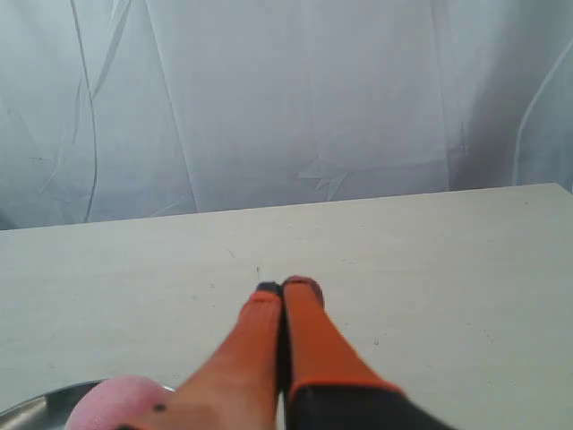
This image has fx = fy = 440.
Locate the pink ball with one point.
Answer:
x=122, y=404
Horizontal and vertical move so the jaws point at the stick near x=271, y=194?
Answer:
I'd need a view that shows the stick, and this one doesn't.
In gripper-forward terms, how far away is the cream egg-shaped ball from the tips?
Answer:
I'd need a view that shows the cream egg-shaped ball, and this one doesn't.
